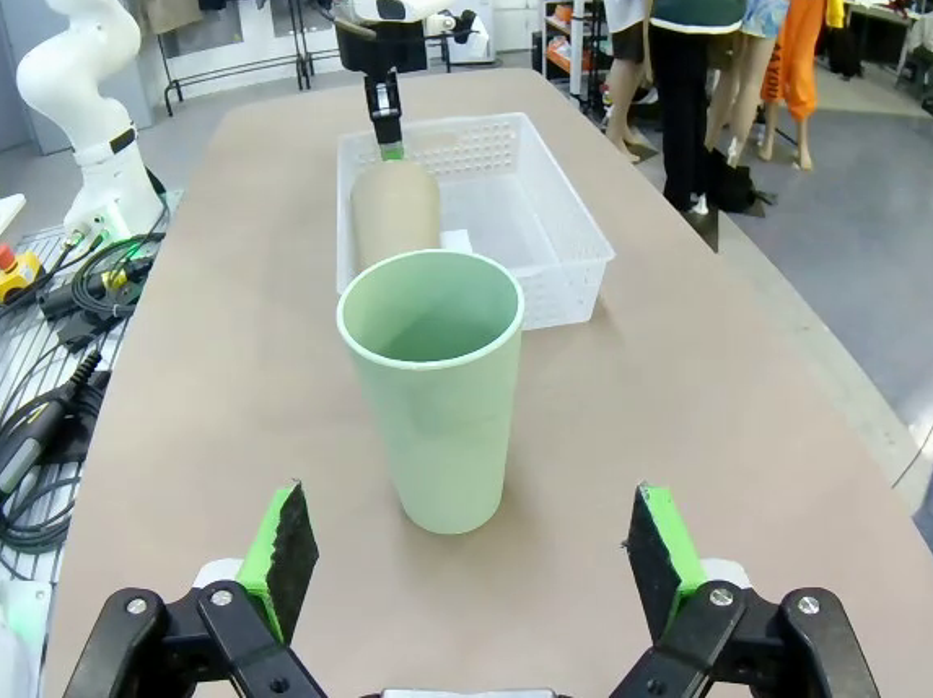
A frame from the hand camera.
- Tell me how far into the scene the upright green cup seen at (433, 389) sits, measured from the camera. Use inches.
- roughly 9.8 inches
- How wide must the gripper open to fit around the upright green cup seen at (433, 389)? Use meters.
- roughly 0.069 meters
